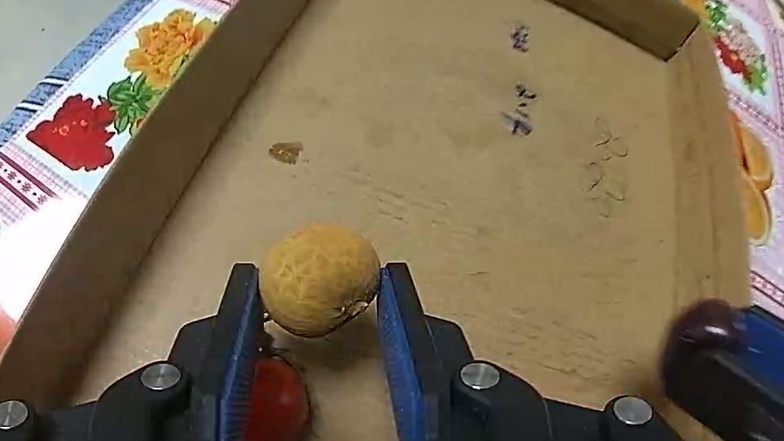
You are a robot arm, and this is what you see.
The rough round tan fruit width? Give it in centimetres. A rough figure will do. Return JSON. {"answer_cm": 3}
What is the true 3D distance from the rough round tan fruit at <323, 275> to the shallow cardboard tray at <419, 22>? Give it in centimetres. A rough figure will do. Return JSON. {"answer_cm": 15}
What's the camera's distance to the shallow cardboard tray? Give it in centimetres. A rough figure will do. Return JSON. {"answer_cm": 23}
